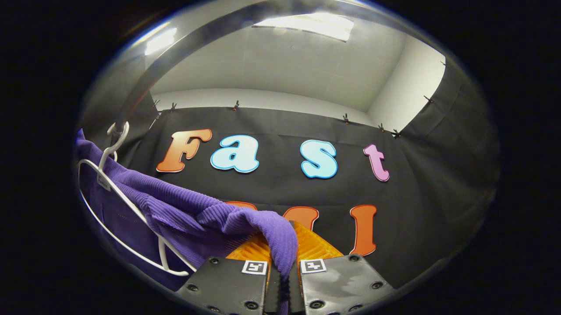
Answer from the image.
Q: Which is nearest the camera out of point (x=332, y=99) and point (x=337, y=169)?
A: point (x=337, y=169)
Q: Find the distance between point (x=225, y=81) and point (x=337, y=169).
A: ~1.305 metres
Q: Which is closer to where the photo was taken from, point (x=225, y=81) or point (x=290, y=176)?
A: point (x=290, y=176)
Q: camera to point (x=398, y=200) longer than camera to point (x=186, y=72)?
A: no
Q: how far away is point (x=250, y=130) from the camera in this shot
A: ~0.408 metres
